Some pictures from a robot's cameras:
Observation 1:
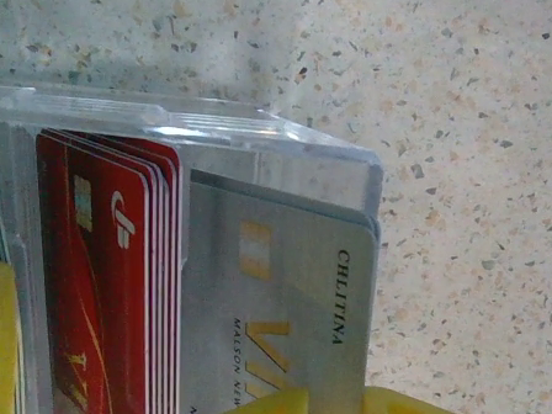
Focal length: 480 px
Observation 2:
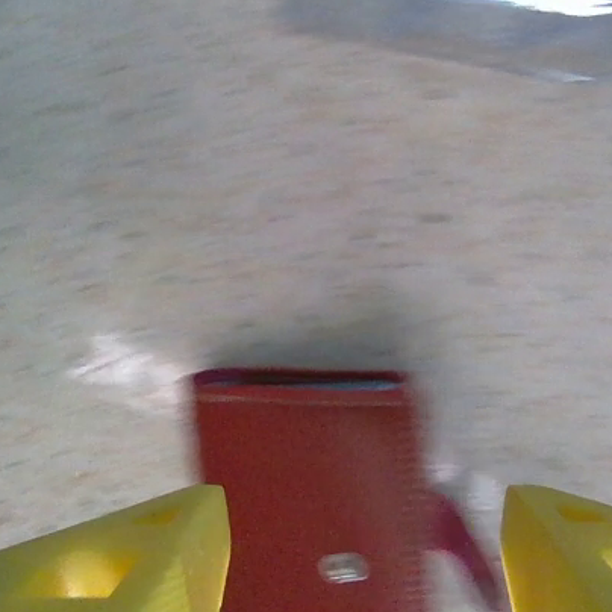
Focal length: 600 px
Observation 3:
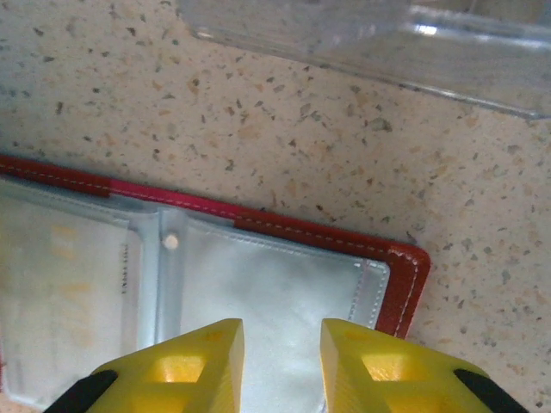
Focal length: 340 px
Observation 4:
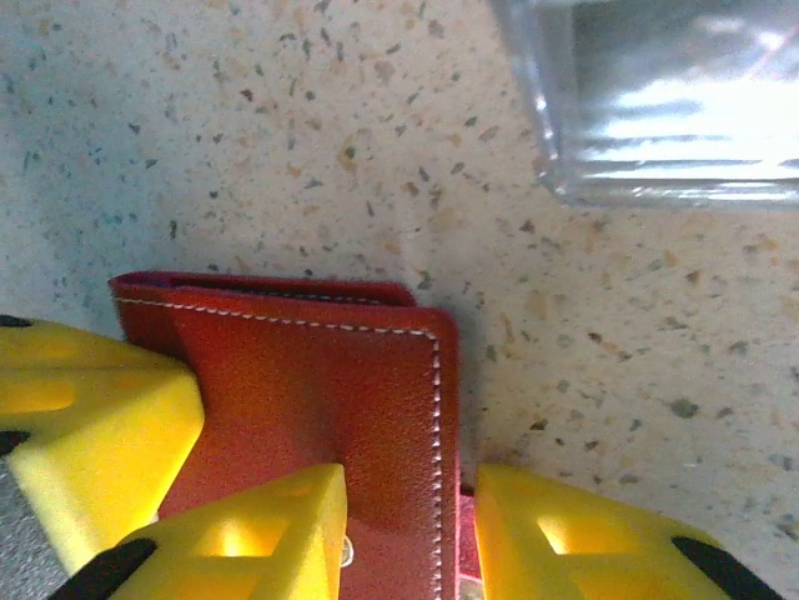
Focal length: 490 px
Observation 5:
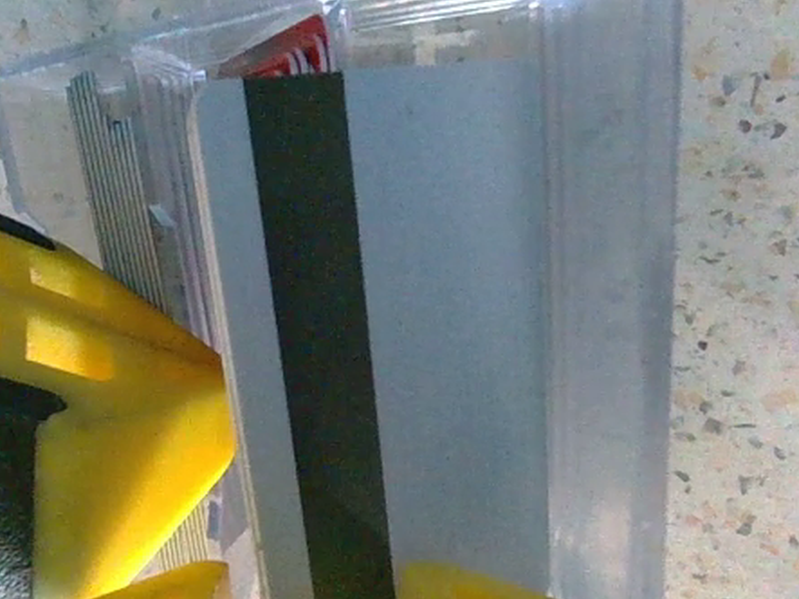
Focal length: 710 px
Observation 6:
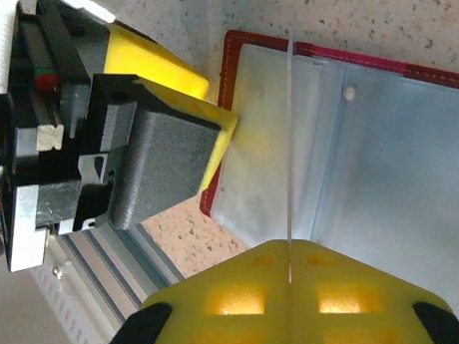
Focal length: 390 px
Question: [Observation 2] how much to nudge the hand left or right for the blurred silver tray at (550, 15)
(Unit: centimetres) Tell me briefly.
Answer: For the blurred silver tray at (550, 15): 5.4 centimeters right.

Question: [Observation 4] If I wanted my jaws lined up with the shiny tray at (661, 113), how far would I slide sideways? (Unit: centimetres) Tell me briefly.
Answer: Maybe 3.3 centimeters right.

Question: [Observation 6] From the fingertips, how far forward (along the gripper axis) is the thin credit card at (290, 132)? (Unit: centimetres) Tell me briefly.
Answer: 9.2 centimeters.

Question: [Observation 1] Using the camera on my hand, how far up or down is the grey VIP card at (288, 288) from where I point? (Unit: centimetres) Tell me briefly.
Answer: Looks like 2.3 centimeters up.

